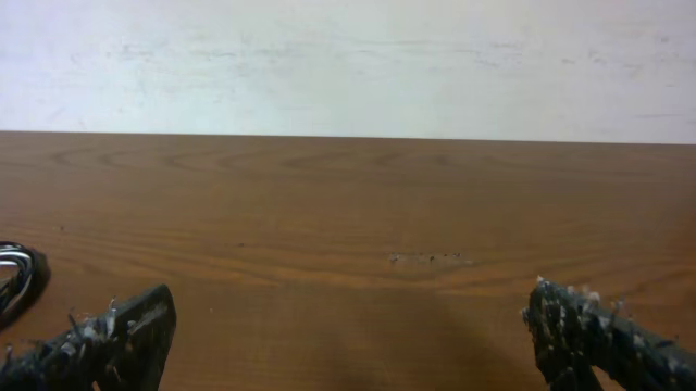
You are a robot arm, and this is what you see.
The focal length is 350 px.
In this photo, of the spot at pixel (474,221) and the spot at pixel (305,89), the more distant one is the spot at pixel (305,89).
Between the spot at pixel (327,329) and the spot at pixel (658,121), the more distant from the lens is the spot at pixel (658,121).
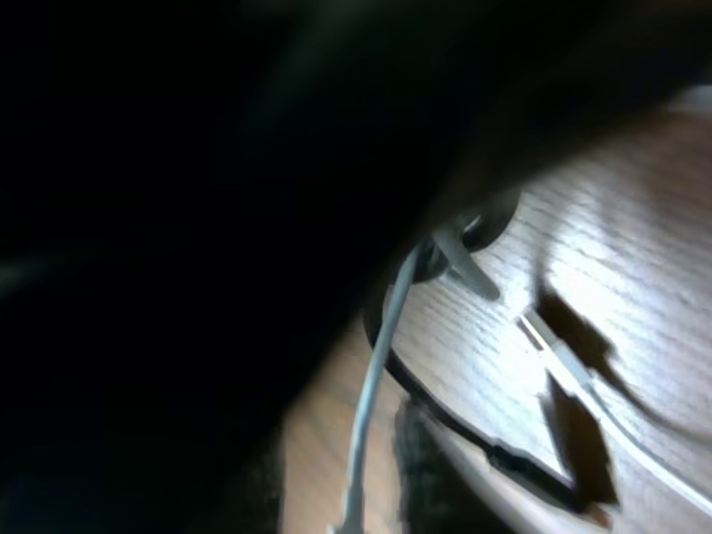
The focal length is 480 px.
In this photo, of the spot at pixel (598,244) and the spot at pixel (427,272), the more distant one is the spot at pixel (427,272).
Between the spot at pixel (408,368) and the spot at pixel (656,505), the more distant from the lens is the spot at pixel (408,368).
